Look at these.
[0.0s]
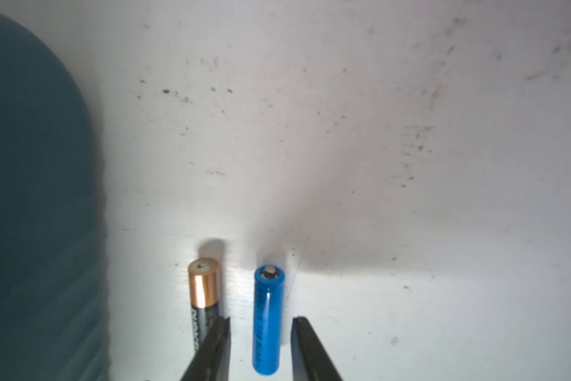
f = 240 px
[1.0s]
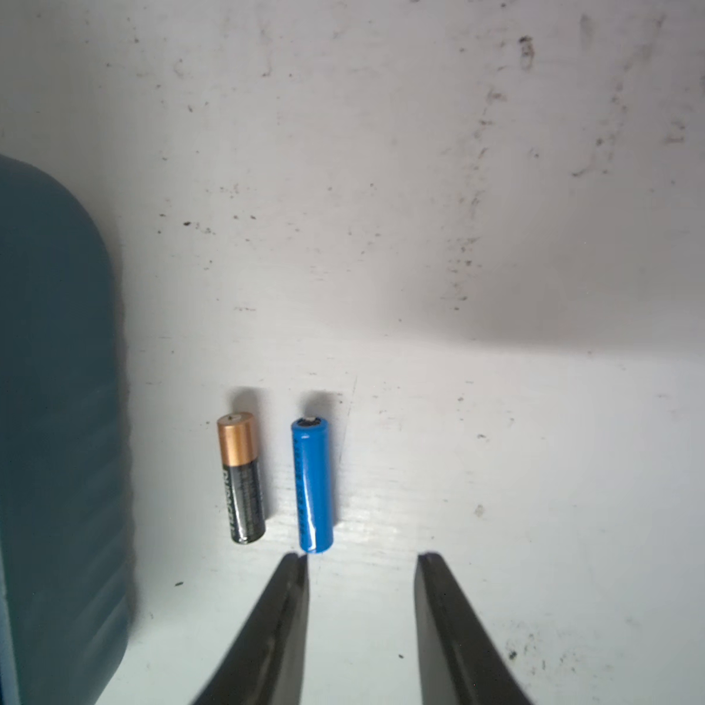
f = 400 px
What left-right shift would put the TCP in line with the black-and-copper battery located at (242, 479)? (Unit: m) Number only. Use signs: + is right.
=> -0.043
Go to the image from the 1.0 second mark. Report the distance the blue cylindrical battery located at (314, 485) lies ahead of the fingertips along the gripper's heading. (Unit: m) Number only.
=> 0.049
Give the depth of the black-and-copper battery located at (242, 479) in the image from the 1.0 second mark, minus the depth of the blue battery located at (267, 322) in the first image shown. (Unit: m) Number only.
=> 0.046
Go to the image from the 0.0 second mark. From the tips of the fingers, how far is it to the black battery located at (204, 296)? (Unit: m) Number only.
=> 0.026
